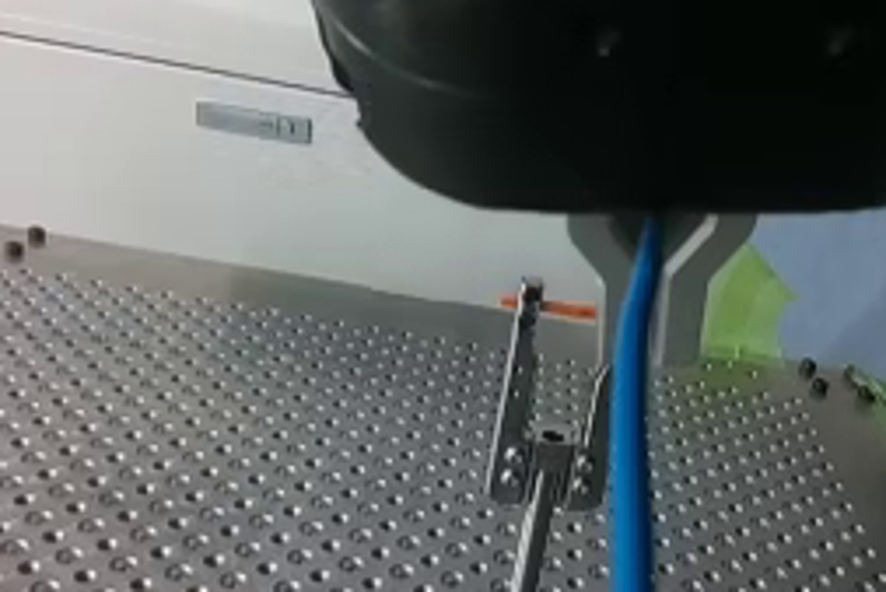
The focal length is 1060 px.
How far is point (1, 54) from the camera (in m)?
1.071
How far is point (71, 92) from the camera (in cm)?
108.4
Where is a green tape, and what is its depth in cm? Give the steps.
Location: (751, 296)
Opposite edges: (742, 359), (757, 255)
Size in the image = √((757 − 742)² + (359 − 255)²) = 105 px
Physical size ≈ 7.0 cm
Depth = focal length × physical size / size in the image = 1060 × 7.0 / 105 = 70.7 cm
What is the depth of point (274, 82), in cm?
108.7
